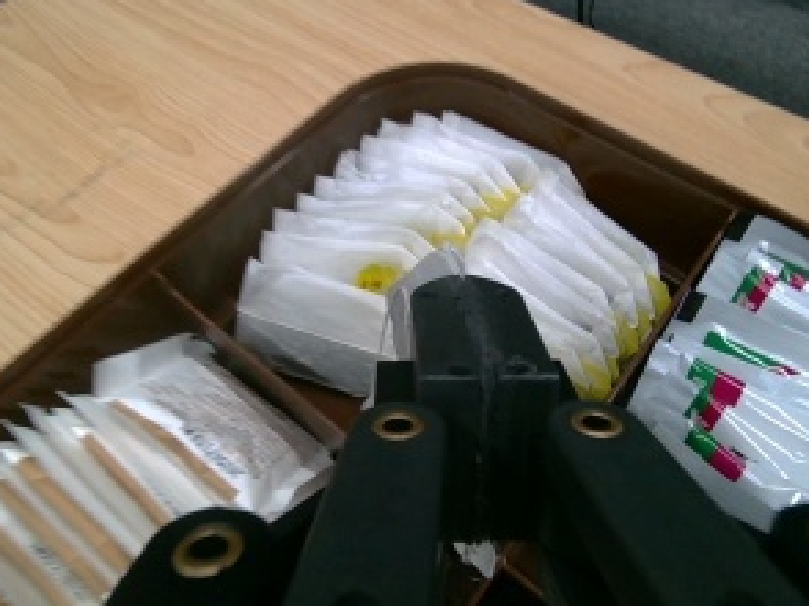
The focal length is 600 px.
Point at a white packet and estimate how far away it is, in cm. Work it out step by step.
Location: (224, 431)
Endpoints: (131, 353), (300, 486)
Span in pixels = sqrt((300 - 131)^2 + (486 - 353)^2) = 215 px
Real span: about 6.1 cm
Depth = focal length * real span / span in pixels = 600 * 6.1 / 215 = 17.0 cm
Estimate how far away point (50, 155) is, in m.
0.284
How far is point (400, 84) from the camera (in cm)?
21.6
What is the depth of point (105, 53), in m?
0.323
